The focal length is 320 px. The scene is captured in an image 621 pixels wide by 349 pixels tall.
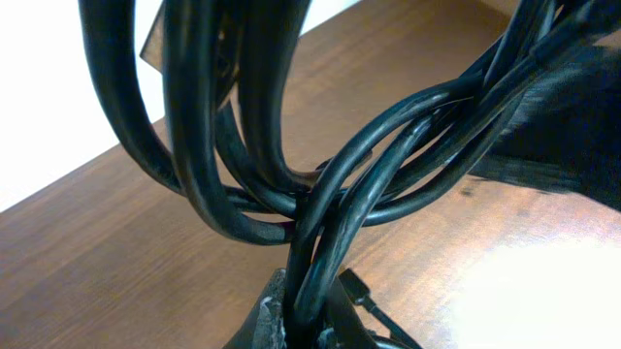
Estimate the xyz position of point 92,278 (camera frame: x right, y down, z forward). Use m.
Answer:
(-0.302, 0.143, 0.430)

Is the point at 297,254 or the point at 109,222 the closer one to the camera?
the point at 297,254

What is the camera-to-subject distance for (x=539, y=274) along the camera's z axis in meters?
0.421

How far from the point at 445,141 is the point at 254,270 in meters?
0.387

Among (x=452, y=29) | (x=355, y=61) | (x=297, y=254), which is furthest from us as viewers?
(x=452, y=29)

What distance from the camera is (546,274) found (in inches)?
16.58

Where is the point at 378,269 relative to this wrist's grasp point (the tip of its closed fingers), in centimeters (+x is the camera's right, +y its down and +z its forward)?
(9.3, 9.4, 33.3)

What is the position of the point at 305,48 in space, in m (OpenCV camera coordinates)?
(-0.012, -0.258, 0.642)

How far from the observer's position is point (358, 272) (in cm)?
42.7

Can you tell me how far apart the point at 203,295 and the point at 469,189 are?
41.6 centimetres

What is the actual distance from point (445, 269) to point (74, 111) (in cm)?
57.4

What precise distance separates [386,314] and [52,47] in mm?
537

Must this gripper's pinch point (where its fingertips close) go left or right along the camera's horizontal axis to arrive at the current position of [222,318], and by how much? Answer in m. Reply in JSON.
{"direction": "left", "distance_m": 0.113}

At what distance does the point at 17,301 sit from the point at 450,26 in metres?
0.882

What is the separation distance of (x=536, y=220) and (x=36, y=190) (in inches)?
30.27

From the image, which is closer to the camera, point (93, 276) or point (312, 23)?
point (93, 276)

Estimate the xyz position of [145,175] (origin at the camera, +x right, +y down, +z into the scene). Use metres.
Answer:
(-0.269, 0.001, 0.507)

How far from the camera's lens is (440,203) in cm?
47.2

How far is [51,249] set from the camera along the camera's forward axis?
1.480 feet

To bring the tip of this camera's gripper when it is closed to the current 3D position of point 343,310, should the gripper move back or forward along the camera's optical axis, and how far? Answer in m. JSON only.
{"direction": "back", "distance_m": 0.027}

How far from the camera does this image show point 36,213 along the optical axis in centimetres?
47.9

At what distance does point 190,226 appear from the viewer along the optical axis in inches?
18.30

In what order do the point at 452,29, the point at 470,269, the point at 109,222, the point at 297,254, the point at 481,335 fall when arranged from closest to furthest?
the point at 297,254
the point at 481,335
the point at 470,269
the point at 109,222
the point at 452,29

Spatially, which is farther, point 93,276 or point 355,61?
point 355,61

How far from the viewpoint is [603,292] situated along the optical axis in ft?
1.343

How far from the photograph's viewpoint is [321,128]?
545 millimetres

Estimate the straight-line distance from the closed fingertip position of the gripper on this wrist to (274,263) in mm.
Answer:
355
